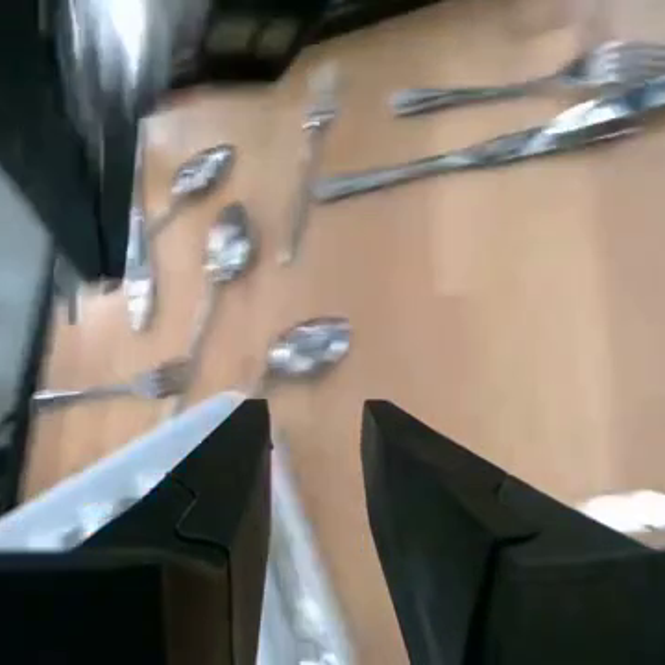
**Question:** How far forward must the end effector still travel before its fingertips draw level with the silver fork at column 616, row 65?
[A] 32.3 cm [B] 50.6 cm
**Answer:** [A]

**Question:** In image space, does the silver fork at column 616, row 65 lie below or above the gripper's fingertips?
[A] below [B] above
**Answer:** [B]

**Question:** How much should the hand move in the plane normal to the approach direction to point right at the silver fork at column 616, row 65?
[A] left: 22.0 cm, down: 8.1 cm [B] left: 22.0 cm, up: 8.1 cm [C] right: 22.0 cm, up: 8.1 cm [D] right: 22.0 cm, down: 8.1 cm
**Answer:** [C]

